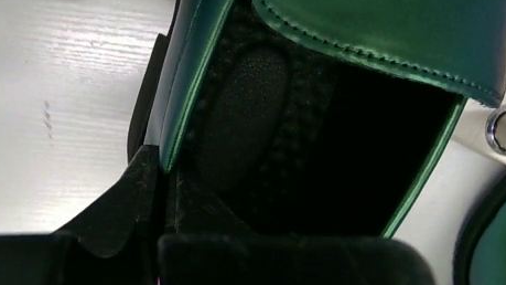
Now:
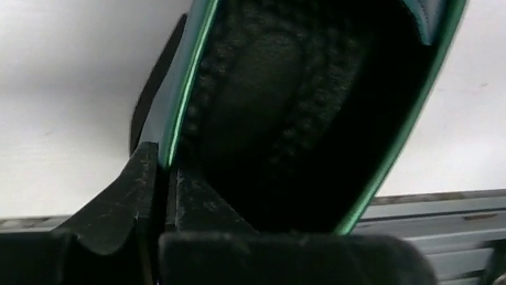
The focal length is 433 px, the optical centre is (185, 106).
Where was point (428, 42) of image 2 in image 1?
moved
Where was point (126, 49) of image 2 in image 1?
out of view
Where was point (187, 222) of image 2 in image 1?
on the gripper
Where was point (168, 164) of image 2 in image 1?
on the gripper
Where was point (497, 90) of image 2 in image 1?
out of view
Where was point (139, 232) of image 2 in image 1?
on the gripper
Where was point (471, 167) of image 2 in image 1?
out of view
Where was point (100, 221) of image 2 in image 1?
on the gripper
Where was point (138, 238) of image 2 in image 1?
on the gripper
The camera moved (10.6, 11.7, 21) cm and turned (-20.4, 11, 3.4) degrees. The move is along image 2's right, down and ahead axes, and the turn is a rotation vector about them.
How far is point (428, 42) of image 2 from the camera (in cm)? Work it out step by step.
In image 1: it moved, so can't triangulate
Depth ≈ 12.1 cm
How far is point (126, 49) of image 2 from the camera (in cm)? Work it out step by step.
In image 1: out of view, so can't triangulate
Depth ≈ 20.0 cm
